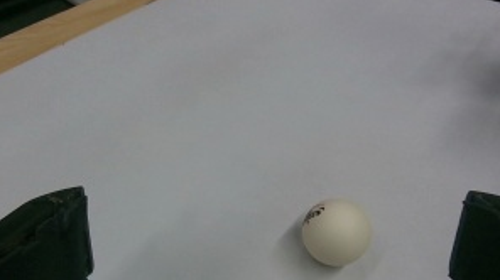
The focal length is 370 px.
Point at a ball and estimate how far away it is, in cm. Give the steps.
Position in the image: (335, 231)
Opposite edges: (301, 233), (370, 233)
Span in the image = 370 - 301 = 69 px
Real span ~ 3.9 cm
Depth = focal length * real span / span in the image = 370 * 3.9 / 69 = 20.9 cm
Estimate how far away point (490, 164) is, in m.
0.287
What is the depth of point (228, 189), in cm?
26.3
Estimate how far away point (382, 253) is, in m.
0.235
